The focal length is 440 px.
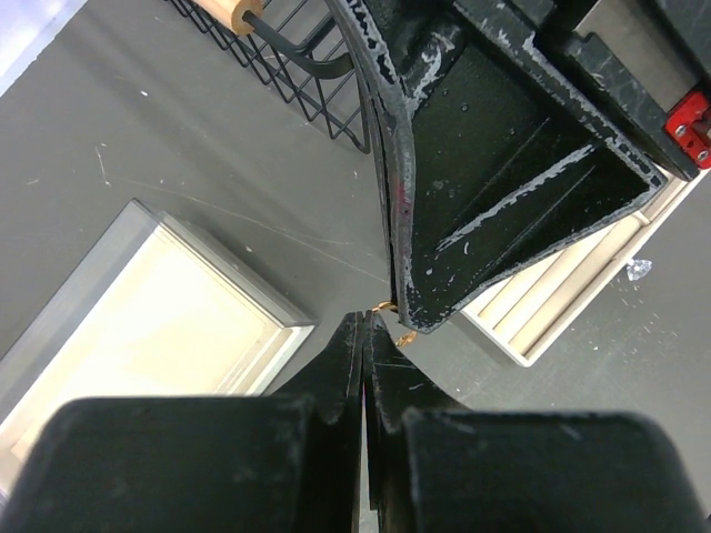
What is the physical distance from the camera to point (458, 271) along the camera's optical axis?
0.13 m

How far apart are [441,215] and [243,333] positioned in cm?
24.4

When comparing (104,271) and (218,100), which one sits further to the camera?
(218,100)

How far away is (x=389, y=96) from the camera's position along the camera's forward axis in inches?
3.17

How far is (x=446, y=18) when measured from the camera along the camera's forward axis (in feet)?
0.26

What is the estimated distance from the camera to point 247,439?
0.106 feet

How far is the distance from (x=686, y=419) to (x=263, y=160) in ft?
1.31

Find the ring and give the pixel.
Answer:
(384,307)

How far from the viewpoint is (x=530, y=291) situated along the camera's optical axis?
33.3 centimetres

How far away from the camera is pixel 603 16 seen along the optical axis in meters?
0.07

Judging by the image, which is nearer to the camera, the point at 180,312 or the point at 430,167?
the point at 430,167

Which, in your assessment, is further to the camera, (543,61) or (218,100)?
(218,100)

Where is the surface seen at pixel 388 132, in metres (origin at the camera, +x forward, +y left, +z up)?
(0.090, -0.006, 0.028)

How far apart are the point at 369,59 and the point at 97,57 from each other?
0.47 metres

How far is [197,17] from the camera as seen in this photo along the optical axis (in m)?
0.41

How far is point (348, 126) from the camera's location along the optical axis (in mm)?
382

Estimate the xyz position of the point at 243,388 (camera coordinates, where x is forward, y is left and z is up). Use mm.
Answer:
(290, 79, -81)

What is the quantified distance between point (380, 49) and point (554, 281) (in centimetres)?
30.0
